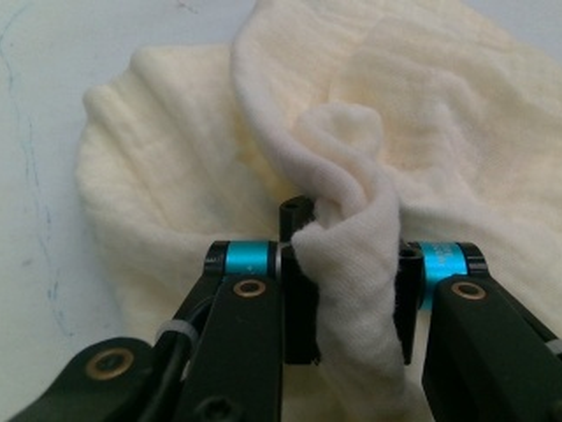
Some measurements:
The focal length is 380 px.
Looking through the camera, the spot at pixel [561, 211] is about 104 mm away.
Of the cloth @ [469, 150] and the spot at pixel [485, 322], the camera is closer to the spot at pixel [485, 322].
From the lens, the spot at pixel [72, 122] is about 143 mm away.
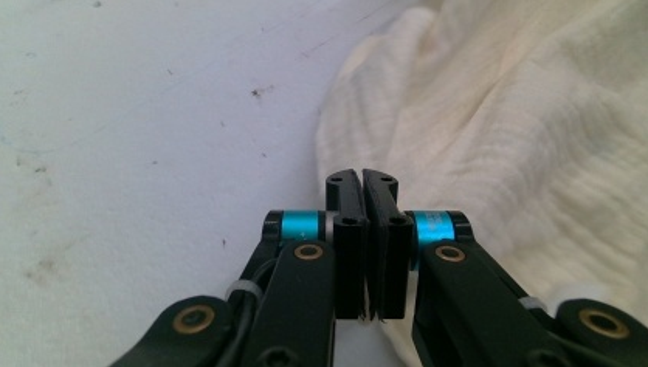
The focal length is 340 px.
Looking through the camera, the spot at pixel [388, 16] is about 226 mm away.
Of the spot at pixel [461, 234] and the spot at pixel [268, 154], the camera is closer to the spot at pixel [461, 234].
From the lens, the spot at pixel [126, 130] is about 180 mm away.
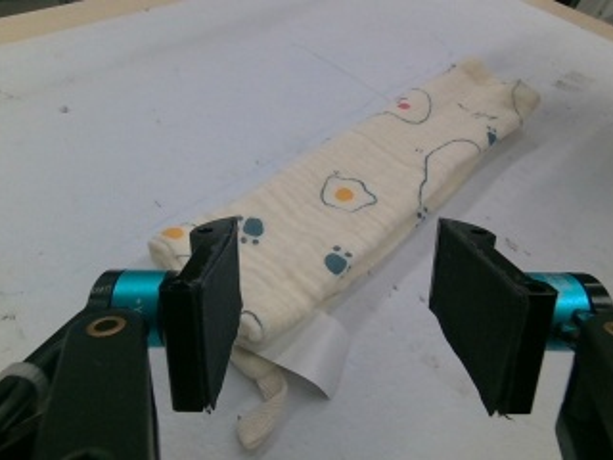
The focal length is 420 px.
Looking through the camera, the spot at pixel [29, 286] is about 181 mm away.
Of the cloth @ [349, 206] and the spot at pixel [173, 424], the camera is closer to the spot at pixel [173, 424].
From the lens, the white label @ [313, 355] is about 176 mm away.
